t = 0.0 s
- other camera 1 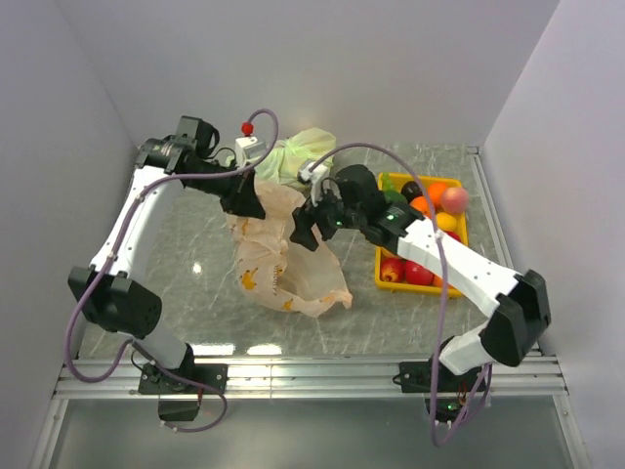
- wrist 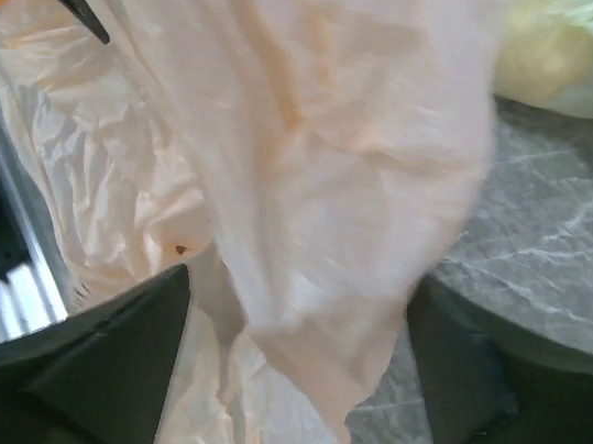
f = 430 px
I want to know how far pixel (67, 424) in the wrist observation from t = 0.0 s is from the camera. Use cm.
I'd say 7.8cm.

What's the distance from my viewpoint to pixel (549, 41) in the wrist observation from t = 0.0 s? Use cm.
The depth is 28.8cm.

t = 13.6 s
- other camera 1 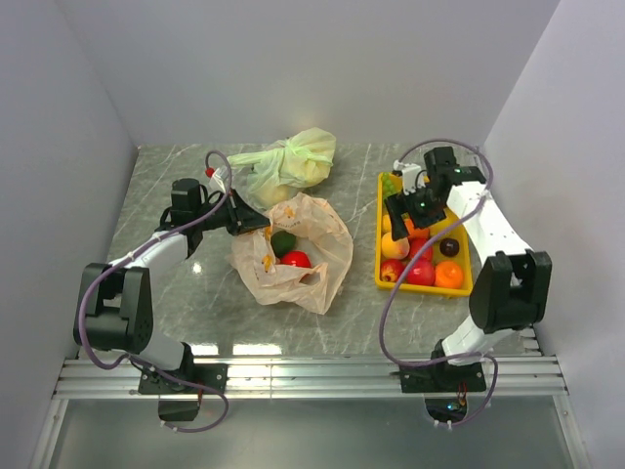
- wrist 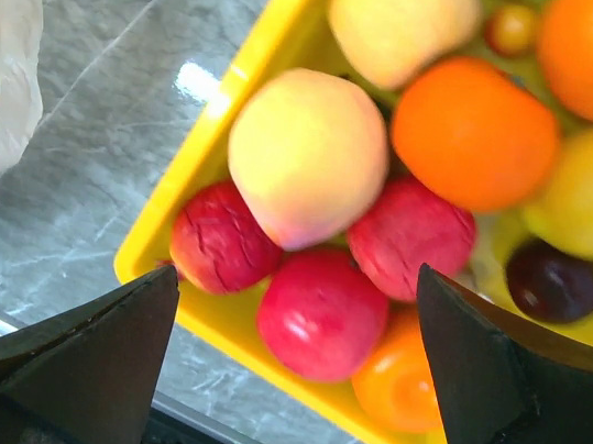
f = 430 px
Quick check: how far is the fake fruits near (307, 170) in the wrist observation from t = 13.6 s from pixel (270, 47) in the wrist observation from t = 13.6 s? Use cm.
My estimate is 5.4cm.

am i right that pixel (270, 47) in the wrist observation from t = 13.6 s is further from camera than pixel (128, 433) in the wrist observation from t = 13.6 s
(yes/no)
yes

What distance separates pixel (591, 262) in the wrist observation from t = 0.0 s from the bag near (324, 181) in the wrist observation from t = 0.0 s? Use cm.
Estimated: 32.0cm.

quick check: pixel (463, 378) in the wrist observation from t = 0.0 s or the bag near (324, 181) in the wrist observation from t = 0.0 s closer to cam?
Pixel (463, 378) in the wrist observation from t = 0.0 s, I think.

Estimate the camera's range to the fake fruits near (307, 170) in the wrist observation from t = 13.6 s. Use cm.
About 18.5cm from the camera.

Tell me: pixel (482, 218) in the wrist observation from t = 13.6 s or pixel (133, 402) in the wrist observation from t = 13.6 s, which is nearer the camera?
pixel (133, 402) in the wrist observation from t = 13.6 s

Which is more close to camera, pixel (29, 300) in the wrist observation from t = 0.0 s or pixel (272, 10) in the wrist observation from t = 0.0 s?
Pixel (272, 10) in the wrist observation from t = 0.0 s.

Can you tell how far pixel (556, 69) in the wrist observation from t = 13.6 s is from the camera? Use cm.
I'd estimate 17.6cm.

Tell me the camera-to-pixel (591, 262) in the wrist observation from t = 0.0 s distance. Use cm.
Depth: 33.3cm.

